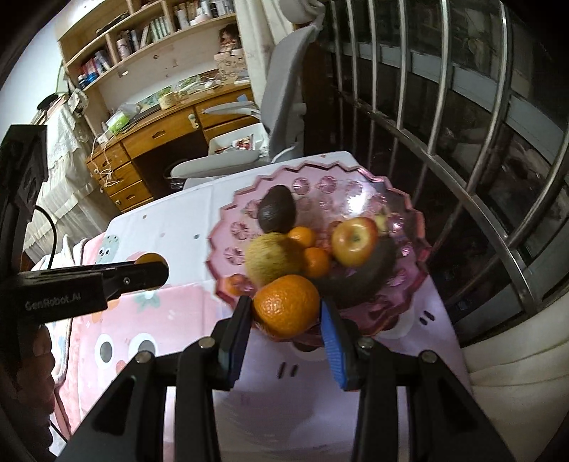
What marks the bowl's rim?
The pink rim has a pattern of round, flower-like spots.
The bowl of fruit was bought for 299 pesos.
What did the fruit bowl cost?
299 pesos
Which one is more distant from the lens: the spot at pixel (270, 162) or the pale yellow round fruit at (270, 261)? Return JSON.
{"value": "spot at pixel (270, 162)"}
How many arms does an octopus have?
An octopus has eight arms.
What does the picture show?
A black gripper holds an orange over a pink bowl of fruit on a table, with a wooden desk and a grey chair behind it.
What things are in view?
There is a bowl of fruit, a table, a grey office chair, a wooden desk, shelves, a metal railing and a black gripper.
